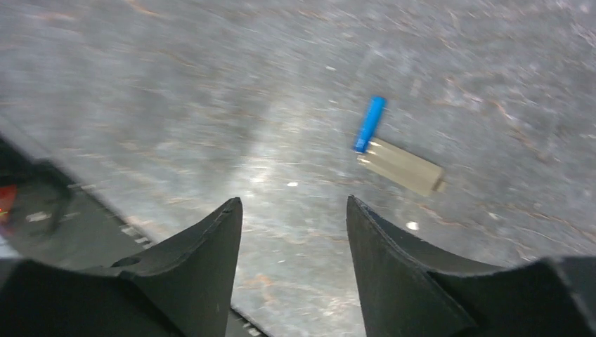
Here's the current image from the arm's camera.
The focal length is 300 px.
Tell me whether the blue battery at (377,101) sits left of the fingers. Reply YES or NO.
NO.
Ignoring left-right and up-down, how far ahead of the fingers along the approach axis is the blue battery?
Approximately 98 millimetres.
